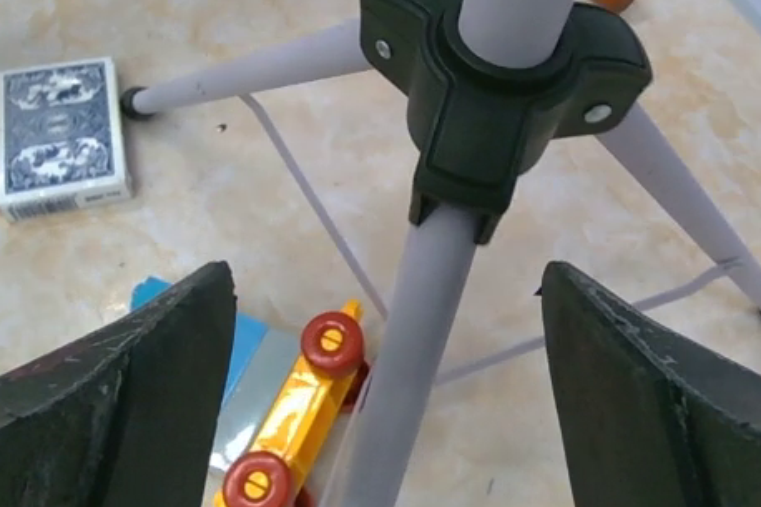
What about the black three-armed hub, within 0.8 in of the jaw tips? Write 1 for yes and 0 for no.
0
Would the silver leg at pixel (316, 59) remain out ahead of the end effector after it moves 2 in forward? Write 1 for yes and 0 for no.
1
